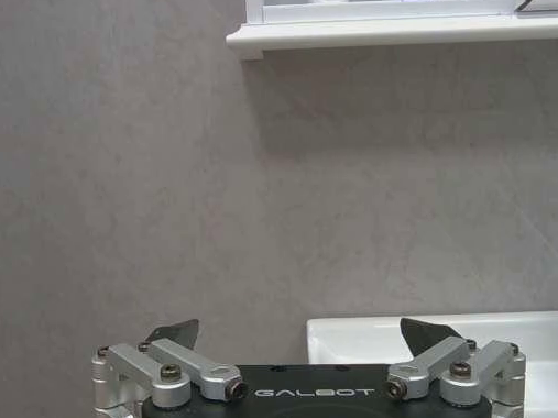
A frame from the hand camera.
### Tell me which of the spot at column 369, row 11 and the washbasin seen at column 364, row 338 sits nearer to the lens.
The spot at column 369, row 11

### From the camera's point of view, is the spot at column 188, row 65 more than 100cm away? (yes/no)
No

